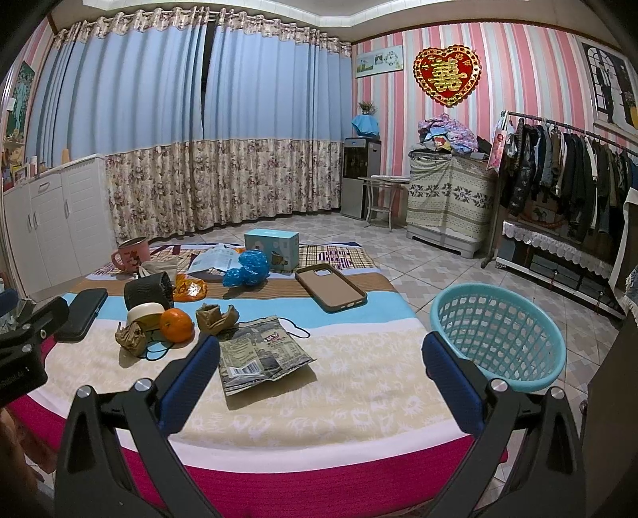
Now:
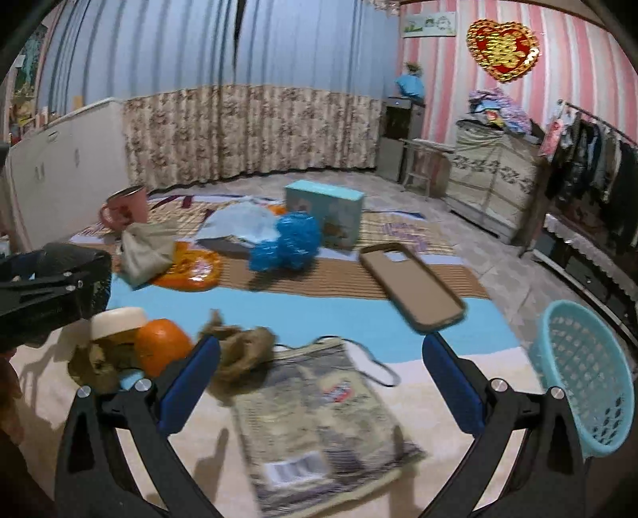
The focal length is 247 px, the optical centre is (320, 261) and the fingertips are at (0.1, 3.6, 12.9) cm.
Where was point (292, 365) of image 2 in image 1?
[248, 328]
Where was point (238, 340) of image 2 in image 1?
[217, 310]
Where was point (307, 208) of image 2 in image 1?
[259, 247]
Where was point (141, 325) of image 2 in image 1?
[162, 312]
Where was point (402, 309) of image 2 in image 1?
[318, 300]
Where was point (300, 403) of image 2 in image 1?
[250, 342]
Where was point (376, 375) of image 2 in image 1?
[297, 333]
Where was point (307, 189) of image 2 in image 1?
[259, 234]
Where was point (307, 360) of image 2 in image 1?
[256, 326]
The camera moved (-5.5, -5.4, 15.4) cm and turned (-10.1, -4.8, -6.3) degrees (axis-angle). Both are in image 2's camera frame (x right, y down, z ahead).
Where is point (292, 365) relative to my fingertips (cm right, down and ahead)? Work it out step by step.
Same point in image 1: (248, 328)
Lens distortion: small
With the camera's turn undone = (248, 328) rotated by (10.1, 4.8, 6.3) degrees = (267, 275)
Disparity in y = 275 - 365 = -90 px
Pixels from centre = 275 - 261 = 14 px
Depth = (focal length × move down - pixels from centre × move ahead) / disparity = (247 × (-5.4) - 14 × 15.4) / (-90) = (-1333.8 - 215.6) / (-90) = -1549.4 / (-90) = 17.2 cm
Right of the camera ≈ -2.0 cm
Down from the camera ≈ 7.8 cm
Offset = (right, down, depth) - fingertips = (-2.0, 7.8, 17.2) - (0.1, 3.6, 12.9) = (-2.1, 4.2, 4.3) cm
Between the fingers? no
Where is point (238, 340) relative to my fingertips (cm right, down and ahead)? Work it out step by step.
Same point in image 1: (217, 310)
Lens distortion: small
With the camera's turn undone = (217, 310) rotated by (10.1, 4.8, 6.3) degrees = (240, 255)
Disparity in y = 255 - 340 = -85 px
Pixels from centre = 255 - 261 = -6 px
Depth = (focal length × move down - pixels from centre × move ahead) / disparity = (247 × (-5.4) - (-6) × 15.4) / (-85) = (-1333.8 - (-92.4)) / (-85) = -1241.4 / (-85) = 14.6 cm
Right of the camera ≈ -5.2 cm
Down from the camera ≈ 5.0 cm
Offset = (right, down, depth) - fingertips = (-5.2, 5.0, 14.6) - (0.1, 3.6, 12.9) = (-5.3, 1.4, 1.7) cm
Between the fingers? no
